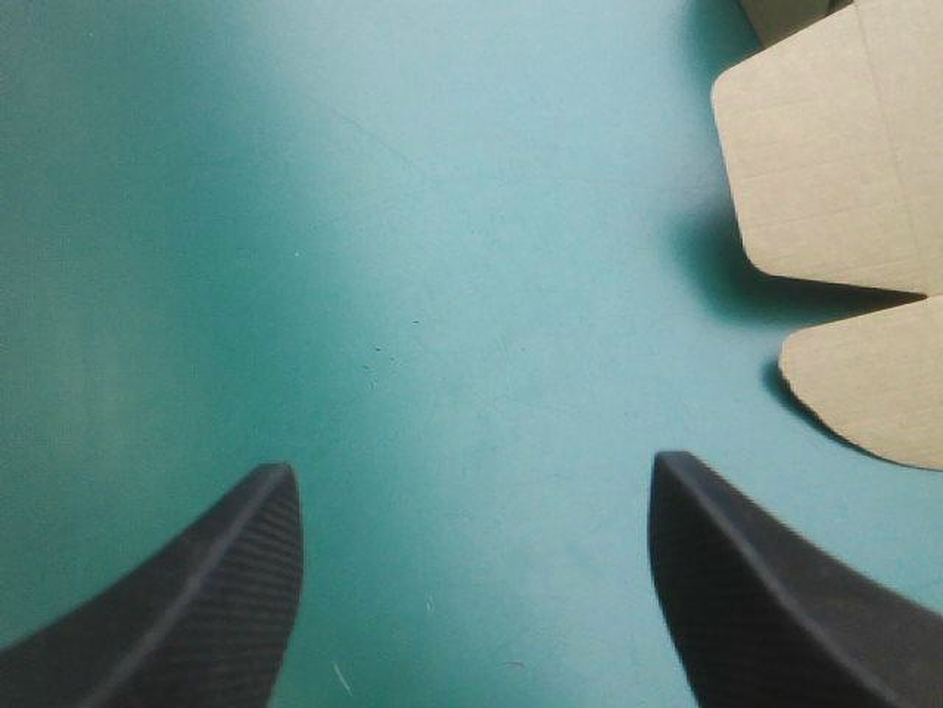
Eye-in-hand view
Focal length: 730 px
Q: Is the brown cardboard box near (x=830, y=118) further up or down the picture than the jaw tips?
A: Up.
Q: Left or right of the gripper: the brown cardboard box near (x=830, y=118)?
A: Right.
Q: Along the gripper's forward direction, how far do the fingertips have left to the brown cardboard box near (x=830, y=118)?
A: 0.297 m.
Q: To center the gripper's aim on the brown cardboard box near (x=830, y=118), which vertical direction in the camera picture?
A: Up.
